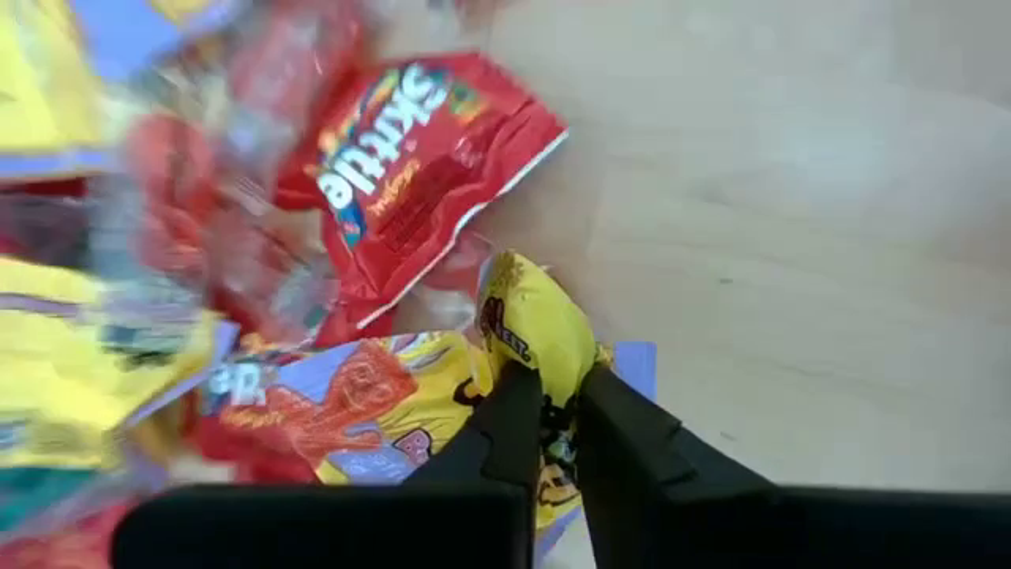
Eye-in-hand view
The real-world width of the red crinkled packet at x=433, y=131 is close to 7.0 cm.
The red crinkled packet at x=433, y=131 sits 14.2 cm from the camera.
